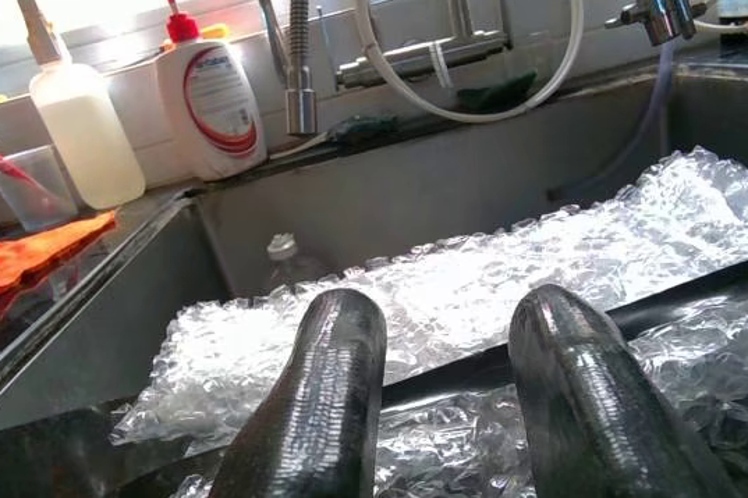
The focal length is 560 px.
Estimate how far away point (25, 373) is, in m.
0.277
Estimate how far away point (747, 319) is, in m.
0.126
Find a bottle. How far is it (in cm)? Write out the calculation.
Location: (206, 96)
Edges: (160, 91), (237, 63)
Apparent size = √((237 - 160)² + (91 - 63)²) = 82 px
Actual size ≈ 8.0 cm
Distance from the camera = focal length · actual size / apparent size = 560 · 8.0 / 82 = 54.6 cm
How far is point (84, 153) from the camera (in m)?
0.566
